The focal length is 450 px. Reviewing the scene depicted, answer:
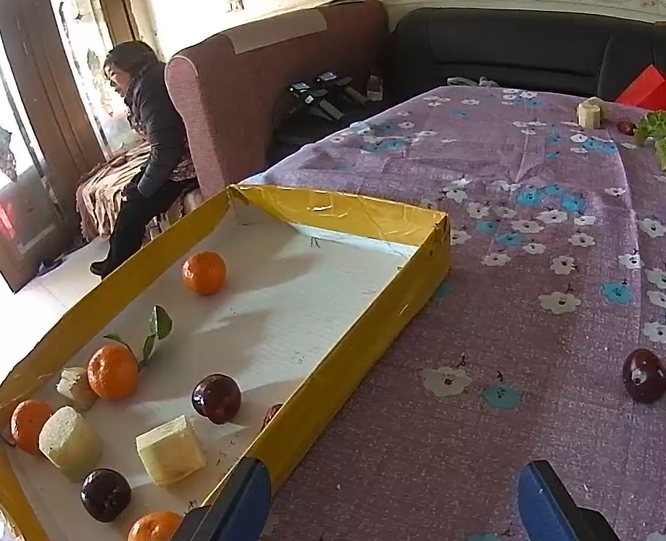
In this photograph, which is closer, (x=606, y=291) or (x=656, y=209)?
(x=606, y=291)

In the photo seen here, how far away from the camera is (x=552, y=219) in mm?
337

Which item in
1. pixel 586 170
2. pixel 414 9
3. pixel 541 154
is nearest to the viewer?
pixel 586 170

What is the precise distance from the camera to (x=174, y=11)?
8.443 feet

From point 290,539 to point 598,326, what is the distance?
21.2 cm

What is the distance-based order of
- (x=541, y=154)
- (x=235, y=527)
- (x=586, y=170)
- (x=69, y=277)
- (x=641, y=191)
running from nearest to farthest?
(x=235, y=527)
(x=641, y=191)
(x=586, y=170)
(x=541, y=154)
(x=69, y=277)

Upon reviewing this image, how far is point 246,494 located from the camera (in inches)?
3.73

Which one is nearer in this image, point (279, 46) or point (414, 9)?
point (279, 46)

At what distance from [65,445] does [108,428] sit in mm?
42

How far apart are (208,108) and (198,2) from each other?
1.740 meters

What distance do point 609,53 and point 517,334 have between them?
1350 millimetres

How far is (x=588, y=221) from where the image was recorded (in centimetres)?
32.0

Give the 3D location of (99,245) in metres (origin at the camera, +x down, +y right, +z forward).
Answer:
(-0.212, -1.461, 2.521)

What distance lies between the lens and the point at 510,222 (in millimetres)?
342

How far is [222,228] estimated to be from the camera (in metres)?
0.415

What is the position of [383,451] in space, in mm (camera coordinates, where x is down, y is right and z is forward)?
(88, 23, 203)

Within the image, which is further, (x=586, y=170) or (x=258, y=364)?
(x=586, y=170)

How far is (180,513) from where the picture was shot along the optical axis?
0.637ft

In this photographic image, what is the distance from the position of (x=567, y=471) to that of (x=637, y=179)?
13.45 inches

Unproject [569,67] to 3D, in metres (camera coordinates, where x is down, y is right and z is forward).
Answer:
(-0.704, 0.732, 1.203)

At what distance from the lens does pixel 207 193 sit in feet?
5.082

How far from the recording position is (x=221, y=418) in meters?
0.230

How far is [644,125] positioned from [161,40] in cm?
332.6
